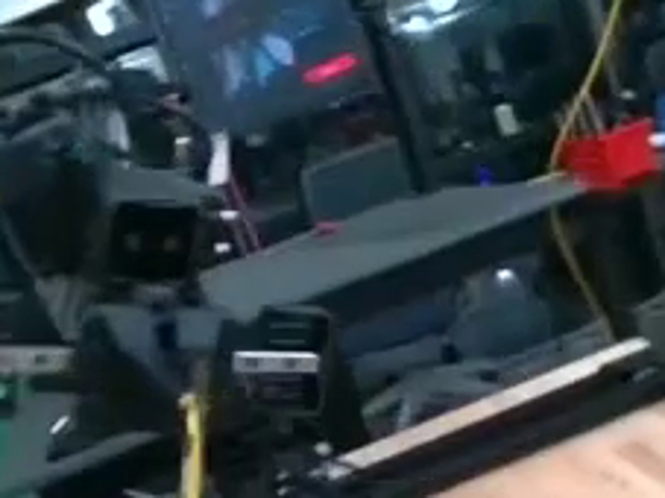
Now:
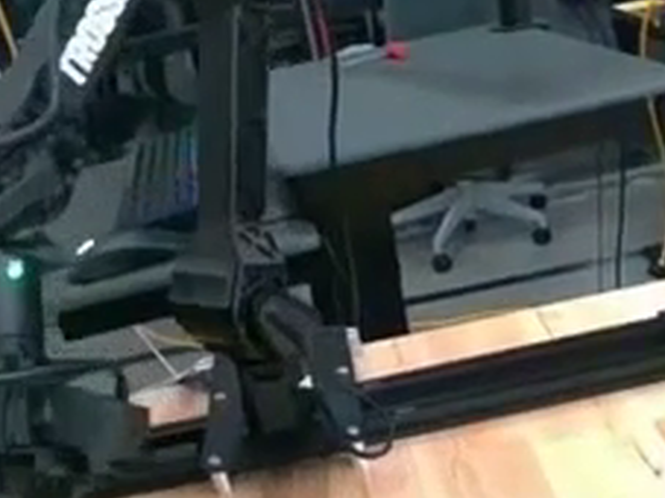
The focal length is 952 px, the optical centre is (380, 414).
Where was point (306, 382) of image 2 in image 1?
[283, 475]
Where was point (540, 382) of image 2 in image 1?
[502, 443]
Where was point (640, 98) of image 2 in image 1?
[543, 210]
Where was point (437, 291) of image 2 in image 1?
hidden
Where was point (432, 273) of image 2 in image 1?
hidden
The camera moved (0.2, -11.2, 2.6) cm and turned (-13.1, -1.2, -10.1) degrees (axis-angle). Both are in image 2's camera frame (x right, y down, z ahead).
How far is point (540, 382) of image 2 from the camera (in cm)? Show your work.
Match in image 1: (502, 443)
Lens distortion: small
With the camera's turn undone = (502, 443) rotated by (13.1, 1.2, 10.1) degrees = (537, 247)
Shift in y = 247 - 382 = -135 px
Pixels from centre = 247 - 414 = -167 px
Depth = (focal length · move down - pixels from centre · move ahead) / shift = (952 · (-11.2) - (-167) · 2.6) / (-135) = (-10662.4 - (-434.2)) / (-135) = -10228.2 / (-135) = 75.8 cm
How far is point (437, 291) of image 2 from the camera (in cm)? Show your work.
Match in image 1: hidden, so can't triangulate
Depth ≈ 319.1 cm
